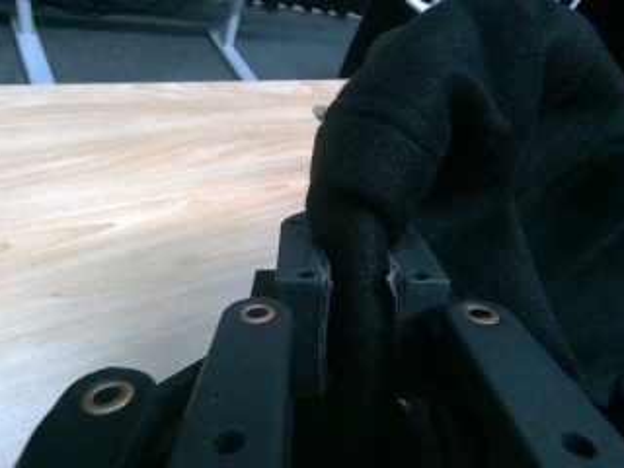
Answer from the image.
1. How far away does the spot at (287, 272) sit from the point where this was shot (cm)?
8.3 centimeters
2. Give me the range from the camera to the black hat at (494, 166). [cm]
11.9 centimeters
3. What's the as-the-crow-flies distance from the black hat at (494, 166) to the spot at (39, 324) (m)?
0.278 meters
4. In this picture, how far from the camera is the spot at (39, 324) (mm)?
265 millimeters
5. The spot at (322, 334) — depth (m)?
0.083 meters
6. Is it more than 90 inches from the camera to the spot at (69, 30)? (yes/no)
no
